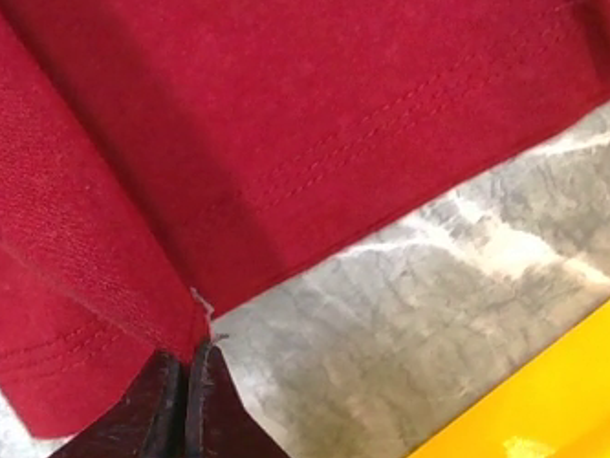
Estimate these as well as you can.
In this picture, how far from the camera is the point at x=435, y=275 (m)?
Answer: 0.198
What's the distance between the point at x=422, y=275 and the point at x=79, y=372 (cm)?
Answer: 9.4
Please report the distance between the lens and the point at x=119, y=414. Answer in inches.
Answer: 3.9
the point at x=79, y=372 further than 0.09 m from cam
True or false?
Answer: true
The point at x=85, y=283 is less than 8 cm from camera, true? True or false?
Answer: false
